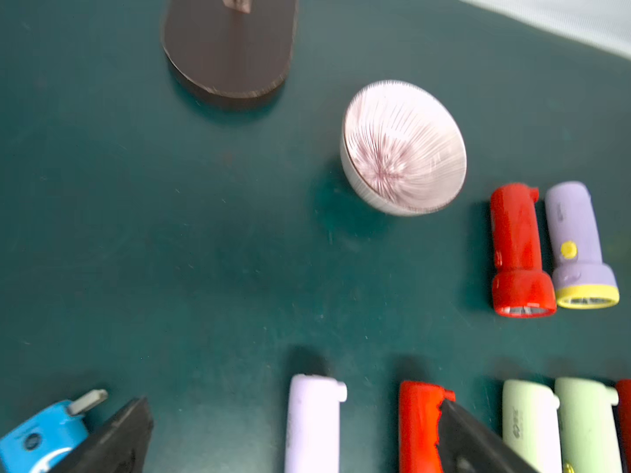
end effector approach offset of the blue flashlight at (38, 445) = 38 mm
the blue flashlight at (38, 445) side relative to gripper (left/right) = left
